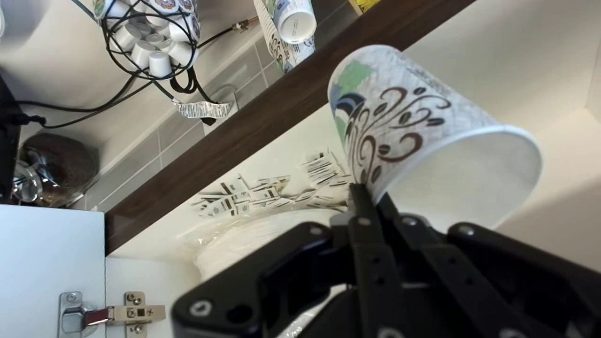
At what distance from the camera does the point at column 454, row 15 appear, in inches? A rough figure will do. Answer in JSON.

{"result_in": 10}

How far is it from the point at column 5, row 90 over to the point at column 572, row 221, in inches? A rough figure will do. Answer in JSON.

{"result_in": 48}

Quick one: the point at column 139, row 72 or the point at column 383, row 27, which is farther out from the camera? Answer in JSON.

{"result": "point at column 139, row 72"}

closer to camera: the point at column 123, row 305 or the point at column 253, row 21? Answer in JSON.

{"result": "point at column 123, row 305"}

